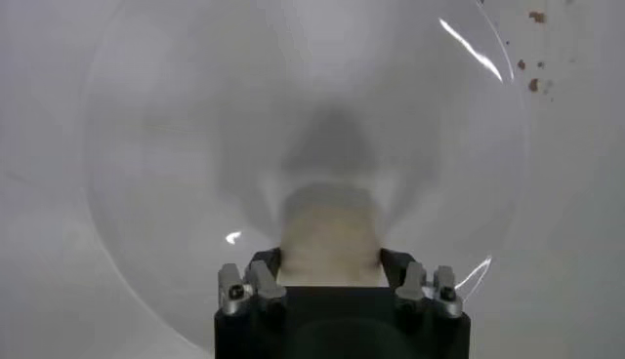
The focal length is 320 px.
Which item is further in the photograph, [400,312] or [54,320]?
[54,320]

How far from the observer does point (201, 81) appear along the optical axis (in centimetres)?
23.1

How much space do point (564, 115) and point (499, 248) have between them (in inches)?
4.95

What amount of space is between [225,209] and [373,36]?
173mm

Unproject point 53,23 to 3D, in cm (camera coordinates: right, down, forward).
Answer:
(-18.6, -11.1, 22.5)

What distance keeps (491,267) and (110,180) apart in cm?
30.6

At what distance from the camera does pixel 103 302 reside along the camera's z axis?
0.770ft

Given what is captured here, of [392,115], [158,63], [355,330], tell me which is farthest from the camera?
[392,115]

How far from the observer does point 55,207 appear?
22.9 cm

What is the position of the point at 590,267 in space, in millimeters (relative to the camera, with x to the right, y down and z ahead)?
(241, 76, 278)

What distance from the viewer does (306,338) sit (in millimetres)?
124

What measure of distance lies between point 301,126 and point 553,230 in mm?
233

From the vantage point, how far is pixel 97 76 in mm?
213

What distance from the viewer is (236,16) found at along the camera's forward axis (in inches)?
9.00

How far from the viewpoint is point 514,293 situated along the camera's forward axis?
0.892 ft

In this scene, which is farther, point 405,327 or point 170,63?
point 170,63

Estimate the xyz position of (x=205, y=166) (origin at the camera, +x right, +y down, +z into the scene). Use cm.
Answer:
(-8.1, -1.1, 23.5)

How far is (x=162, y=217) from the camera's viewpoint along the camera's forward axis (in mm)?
233

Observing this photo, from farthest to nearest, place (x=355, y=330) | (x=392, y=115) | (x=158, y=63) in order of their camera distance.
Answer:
(x=392, y=115) > (x=158, y=63) > (x=355, y=330)

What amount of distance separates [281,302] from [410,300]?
0.06 m

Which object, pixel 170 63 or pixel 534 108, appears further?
pixel 534 108

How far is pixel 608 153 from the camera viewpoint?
0.901ft

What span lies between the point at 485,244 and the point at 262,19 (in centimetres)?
25.2
